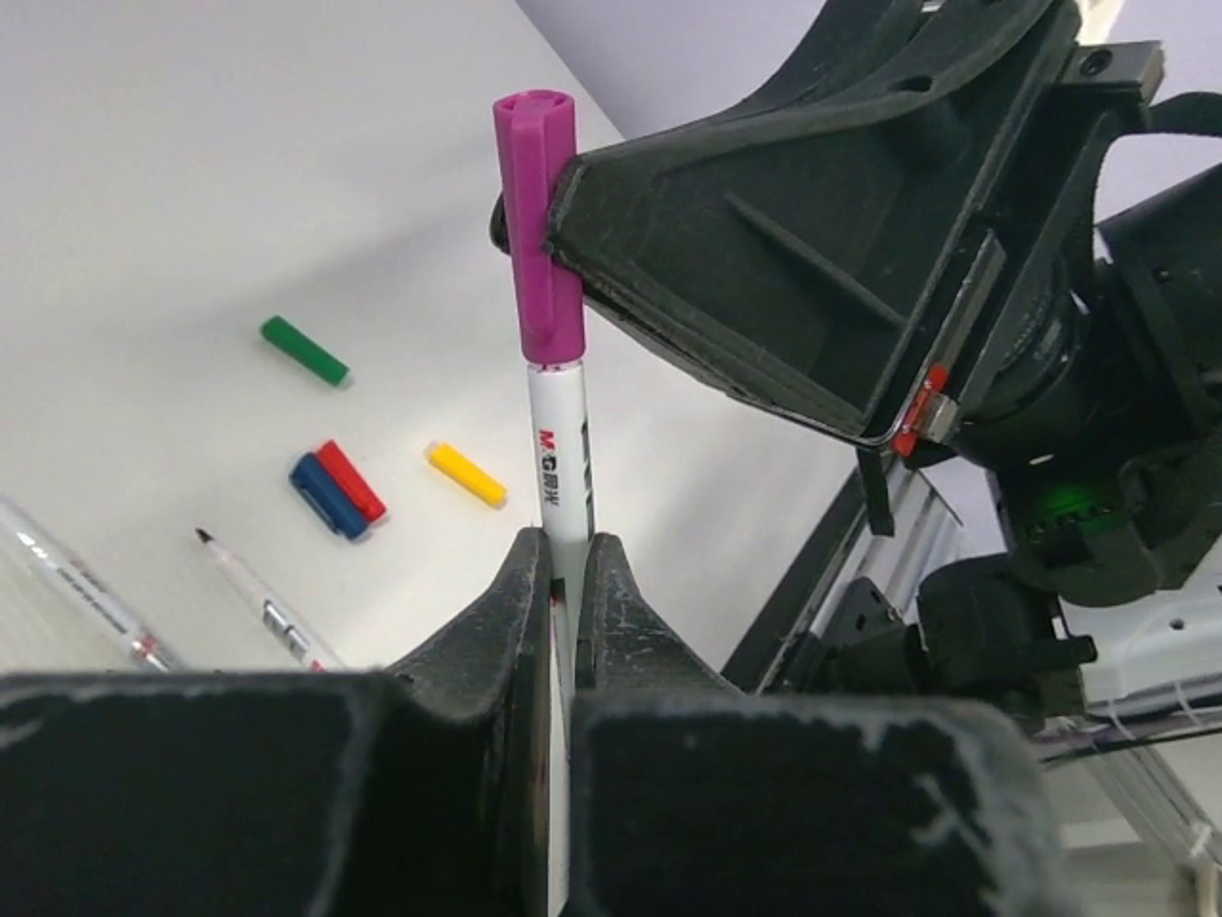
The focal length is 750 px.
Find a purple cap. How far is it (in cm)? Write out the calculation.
Pixel: (537, 125)
Edges: (532, 90), (547, 363)
Span in the image = sqrt((547 - 532)**2 + (363 - 90)**2) = 273 px
Actual span ~ 4.2 cm
Depth = focal length * actual span / span in the image = 750 * 4.2 / 273 = 11.5 cm
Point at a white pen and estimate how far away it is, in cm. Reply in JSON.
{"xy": [277, 616], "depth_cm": 28.4}
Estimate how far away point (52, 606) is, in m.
0.25
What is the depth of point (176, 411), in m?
0.30
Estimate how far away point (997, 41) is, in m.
0.14
